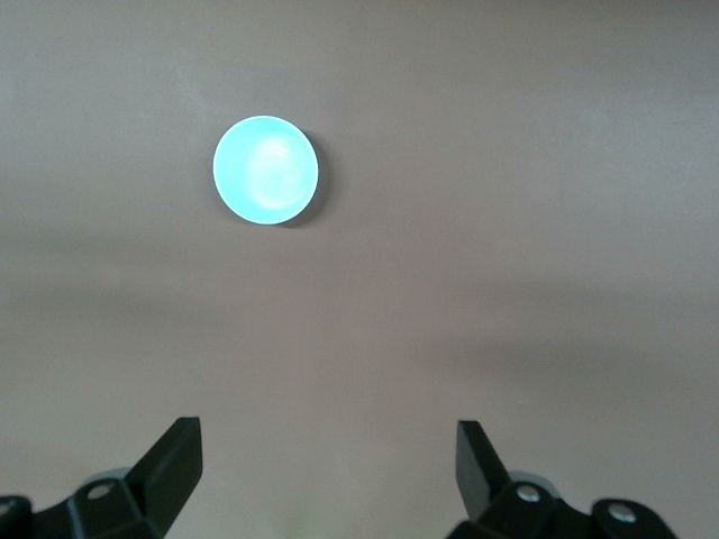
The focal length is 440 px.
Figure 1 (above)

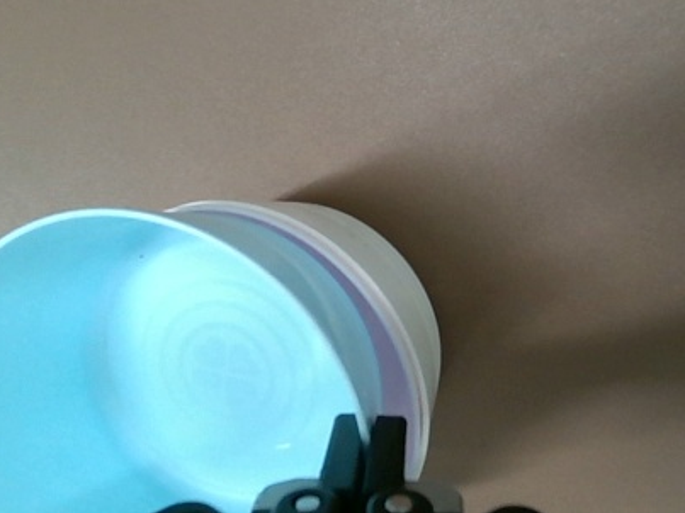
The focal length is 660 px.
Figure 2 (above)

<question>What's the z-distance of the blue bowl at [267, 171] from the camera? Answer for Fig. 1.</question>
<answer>The distance between the lens and the blue bowl at [267, 171] is 0.528 m.</answer>
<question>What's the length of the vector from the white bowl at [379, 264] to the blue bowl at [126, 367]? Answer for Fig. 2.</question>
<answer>The direct distance between the white bowl at [379, 264] and the blue bowl at [126, 367] works out to 0.078 m.</answer>
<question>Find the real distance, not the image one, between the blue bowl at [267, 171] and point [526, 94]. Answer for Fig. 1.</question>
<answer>As the crow flies, the blue bowl at [267, 171] to point [526, 94] is 0.317 m.</answer>
